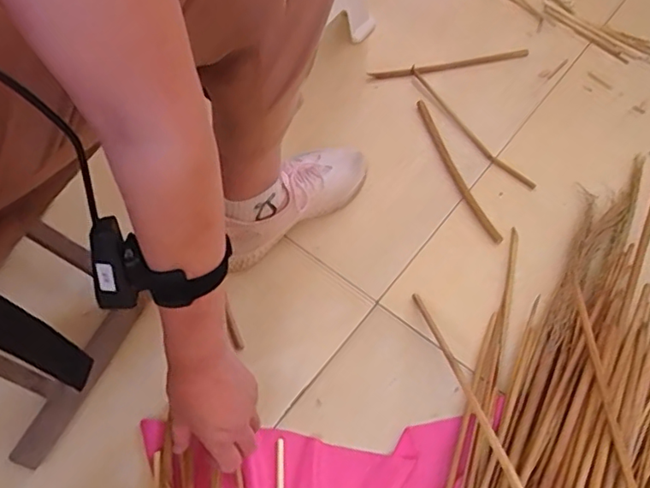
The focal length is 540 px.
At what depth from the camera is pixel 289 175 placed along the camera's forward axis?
65.4cm

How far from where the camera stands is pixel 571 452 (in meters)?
0.510

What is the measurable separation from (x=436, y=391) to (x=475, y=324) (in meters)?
0.093

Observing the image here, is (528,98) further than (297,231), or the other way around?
(528,98)

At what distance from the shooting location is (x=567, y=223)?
67.7cm

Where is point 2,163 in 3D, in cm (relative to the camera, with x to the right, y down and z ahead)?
(-22.8, -5.8, 40.1)

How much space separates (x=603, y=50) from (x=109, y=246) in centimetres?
83.3

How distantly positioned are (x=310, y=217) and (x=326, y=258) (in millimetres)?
63

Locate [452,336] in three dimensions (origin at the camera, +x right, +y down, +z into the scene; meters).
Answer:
(0.151, 0.108, 0.621)

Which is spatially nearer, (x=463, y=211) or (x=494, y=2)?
(x=463, y=211)

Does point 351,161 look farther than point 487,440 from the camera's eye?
Yes

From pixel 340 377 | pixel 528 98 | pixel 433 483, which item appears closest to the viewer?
pixel 433 483

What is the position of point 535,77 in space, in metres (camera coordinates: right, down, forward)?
(0.352, -0.277, 0.854)

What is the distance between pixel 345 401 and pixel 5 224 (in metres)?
0.370

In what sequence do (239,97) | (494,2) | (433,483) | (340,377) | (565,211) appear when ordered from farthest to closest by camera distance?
(494,2) > (565,211) > (340,377) > (433,483) > (239,97)

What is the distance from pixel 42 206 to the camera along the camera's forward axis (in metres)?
0.474

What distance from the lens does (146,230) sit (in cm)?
38.5

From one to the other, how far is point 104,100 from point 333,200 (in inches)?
17.23

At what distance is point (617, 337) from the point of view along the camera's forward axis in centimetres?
55.3

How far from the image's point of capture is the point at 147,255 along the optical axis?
1.329 feet

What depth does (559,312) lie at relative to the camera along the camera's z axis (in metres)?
0.599

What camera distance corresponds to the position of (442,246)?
2.320 feet
